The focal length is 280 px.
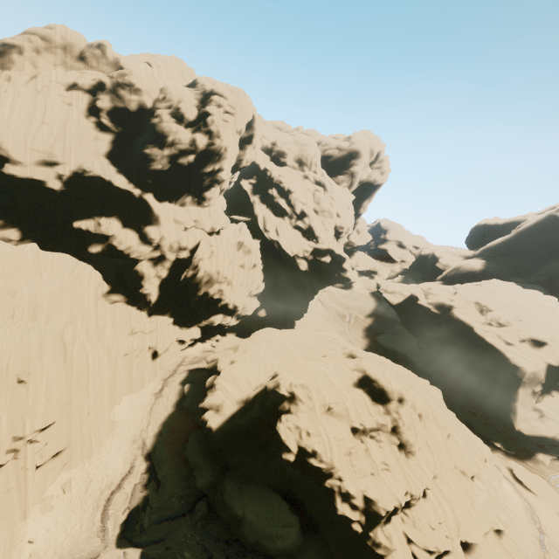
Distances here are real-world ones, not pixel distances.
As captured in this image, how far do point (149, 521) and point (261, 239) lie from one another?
43.9 meters

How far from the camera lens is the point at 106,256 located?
3600cm

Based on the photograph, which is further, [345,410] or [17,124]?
[17,124]

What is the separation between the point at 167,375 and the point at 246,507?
1969 centimetres

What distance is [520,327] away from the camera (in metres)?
43.8

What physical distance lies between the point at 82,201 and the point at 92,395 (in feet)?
79.6

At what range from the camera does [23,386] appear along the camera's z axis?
1964 centimetres

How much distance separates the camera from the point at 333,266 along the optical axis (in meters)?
55.6

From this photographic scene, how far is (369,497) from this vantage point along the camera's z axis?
17875mm

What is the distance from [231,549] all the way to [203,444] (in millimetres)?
7280

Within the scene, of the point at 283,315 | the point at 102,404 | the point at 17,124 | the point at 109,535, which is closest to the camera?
the point at 109,535

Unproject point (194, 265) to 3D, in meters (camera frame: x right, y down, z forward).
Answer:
(-11.50, -1.83, 37.75)

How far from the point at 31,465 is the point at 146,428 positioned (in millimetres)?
9494

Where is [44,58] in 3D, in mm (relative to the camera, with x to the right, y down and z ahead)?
(-31491, -29615, 37531)

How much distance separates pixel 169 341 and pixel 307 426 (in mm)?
25184

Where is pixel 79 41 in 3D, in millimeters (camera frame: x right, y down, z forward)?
(-27915, -33291, 39094)

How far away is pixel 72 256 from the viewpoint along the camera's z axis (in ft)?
115

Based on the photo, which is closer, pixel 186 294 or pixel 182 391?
pixel 182 391

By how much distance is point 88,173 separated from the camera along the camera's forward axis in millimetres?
34406

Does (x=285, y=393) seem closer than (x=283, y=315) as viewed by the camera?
Yes

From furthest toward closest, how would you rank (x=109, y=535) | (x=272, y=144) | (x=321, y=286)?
1. (x=272, y=144)
2. (x=321, y=286)
3. (x=109, y=535)

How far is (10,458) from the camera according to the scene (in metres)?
18.3

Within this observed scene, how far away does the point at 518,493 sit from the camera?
96.8ft
